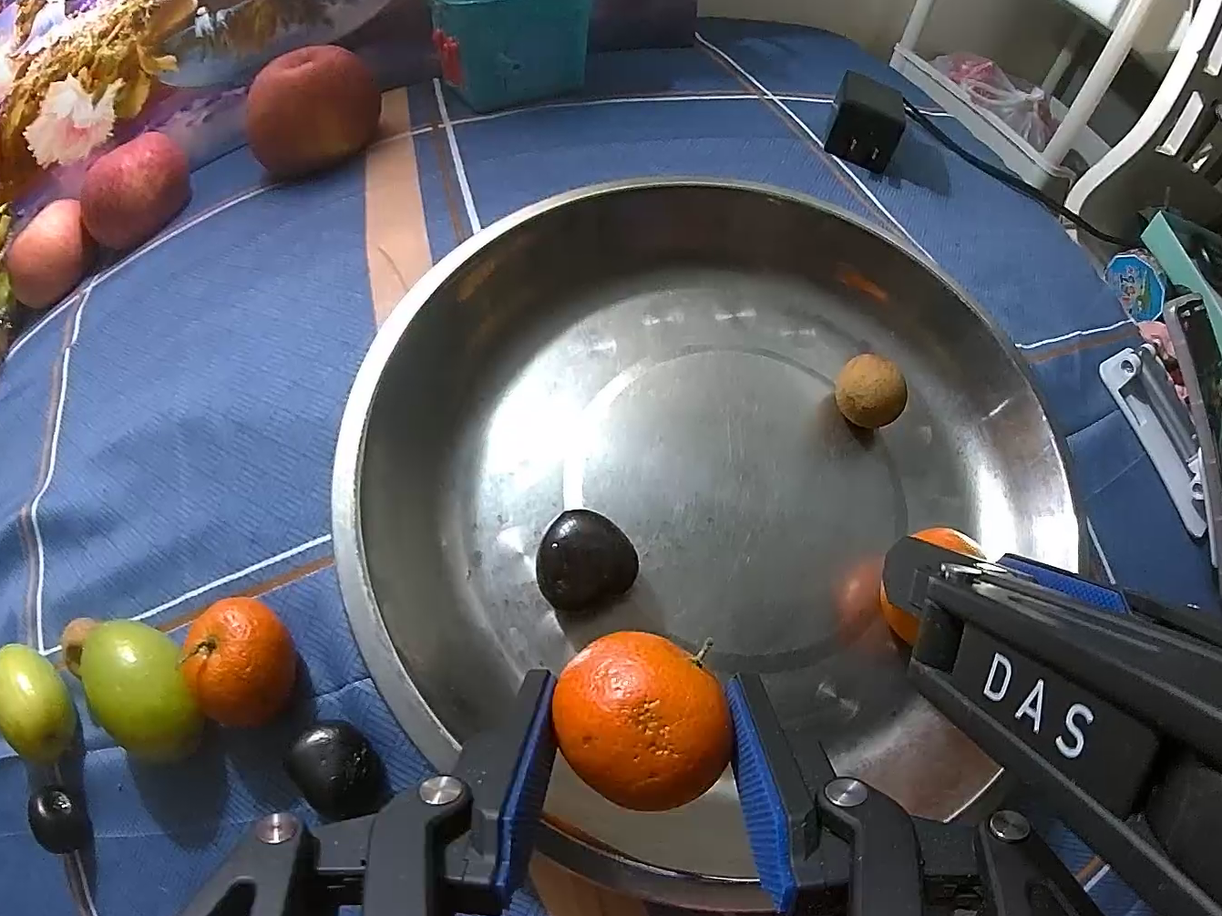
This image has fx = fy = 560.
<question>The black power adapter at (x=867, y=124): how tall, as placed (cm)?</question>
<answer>about 3.7 centimeters</answer>
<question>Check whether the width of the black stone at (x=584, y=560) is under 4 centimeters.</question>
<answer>yep</answer>
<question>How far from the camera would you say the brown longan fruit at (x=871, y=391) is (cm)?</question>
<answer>about 16.4 centimeters</answer>
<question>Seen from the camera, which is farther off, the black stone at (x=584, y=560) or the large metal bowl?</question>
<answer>the large metal bowl</answer>
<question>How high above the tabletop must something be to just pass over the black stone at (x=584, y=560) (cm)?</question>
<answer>about 1.8 centimeters</answer>
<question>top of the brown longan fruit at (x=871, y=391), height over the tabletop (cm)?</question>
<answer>about 2.1 centimeters</answer>
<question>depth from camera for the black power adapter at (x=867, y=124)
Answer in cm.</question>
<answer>about 21.6 centimeters</answer>
